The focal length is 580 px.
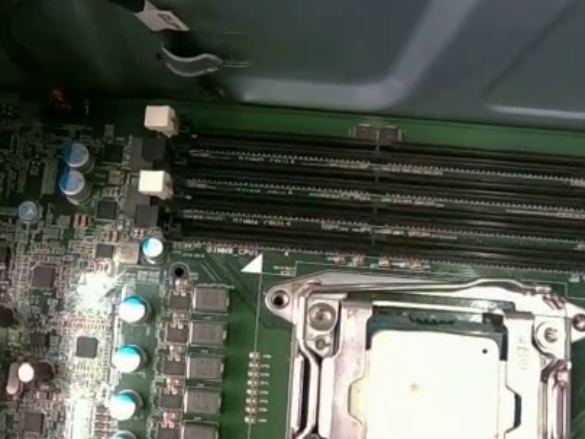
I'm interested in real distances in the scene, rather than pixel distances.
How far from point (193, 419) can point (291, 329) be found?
4.1cm

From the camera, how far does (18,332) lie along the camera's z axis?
0.553 ft

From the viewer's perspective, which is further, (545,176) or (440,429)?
(545,176)

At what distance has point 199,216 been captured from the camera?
18.2 cm

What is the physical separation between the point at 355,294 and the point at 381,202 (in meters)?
0.030

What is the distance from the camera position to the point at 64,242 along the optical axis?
177mm

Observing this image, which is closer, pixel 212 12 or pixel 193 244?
pixel 212 12

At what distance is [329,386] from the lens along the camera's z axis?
169 mm

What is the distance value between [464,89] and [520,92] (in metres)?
0.017

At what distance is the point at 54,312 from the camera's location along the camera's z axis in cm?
17.1

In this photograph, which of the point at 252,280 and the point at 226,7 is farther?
the point at 252,280

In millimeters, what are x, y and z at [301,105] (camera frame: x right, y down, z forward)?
(3, -37, 196)

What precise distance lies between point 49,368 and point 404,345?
4.25 inches

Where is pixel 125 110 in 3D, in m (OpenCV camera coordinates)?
(-0.055, -0.036, 0.188)

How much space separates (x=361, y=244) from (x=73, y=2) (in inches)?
4.11

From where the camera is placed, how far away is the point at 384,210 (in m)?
0.186

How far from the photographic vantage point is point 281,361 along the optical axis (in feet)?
0.574

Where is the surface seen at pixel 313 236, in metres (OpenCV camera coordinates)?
(0.006, 0.006, 0.182)

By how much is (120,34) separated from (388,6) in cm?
7.1

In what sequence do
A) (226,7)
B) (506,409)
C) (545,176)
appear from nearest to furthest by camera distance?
(226,7) → (506,409) → (545,176)

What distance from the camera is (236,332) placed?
0.576 feet

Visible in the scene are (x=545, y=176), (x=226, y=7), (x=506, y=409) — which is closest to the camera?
(x=226, y=7)

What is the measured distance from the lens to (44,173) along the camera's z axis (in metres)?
0.181
